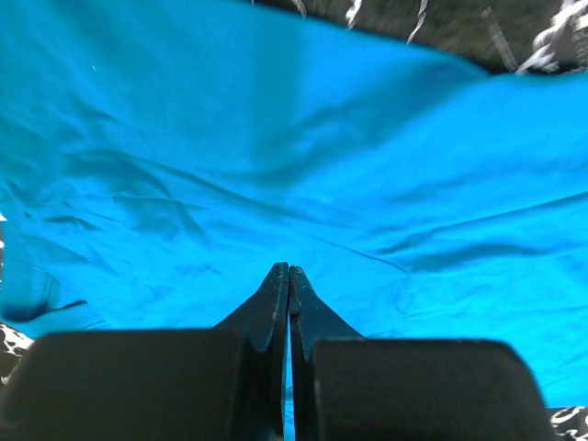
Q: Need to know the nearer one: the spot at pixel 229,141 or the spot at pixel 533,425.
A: The spot at pixel 533,425
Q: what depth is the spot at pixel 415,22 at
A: 13.9 cm
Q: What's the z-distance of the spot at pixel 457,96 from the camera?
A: 14.7 cm
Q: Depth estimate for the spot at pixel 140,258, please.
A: 17.9 cm
